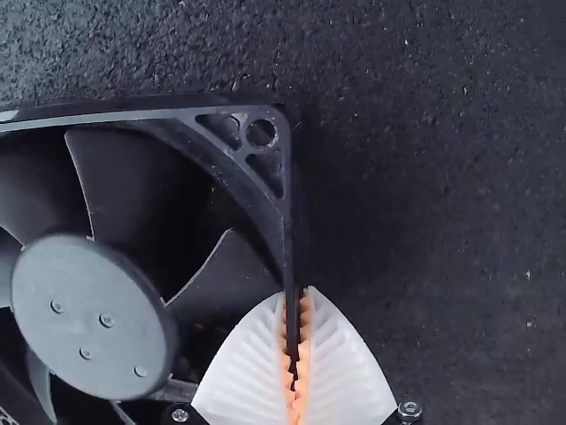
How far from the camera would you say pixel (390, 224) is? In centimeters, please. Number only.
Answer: 11.6
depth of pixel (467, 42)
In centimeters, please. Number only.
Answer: 9.9
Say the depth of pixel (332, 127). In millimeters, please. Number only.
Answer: 109
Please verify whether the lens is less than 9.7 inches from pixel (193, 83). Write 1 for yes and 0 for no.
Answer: 1
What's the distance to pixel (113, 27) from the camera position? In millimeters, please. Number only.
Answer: 103
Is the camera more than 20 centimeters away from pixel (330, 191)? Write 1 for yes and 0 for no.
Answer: 0
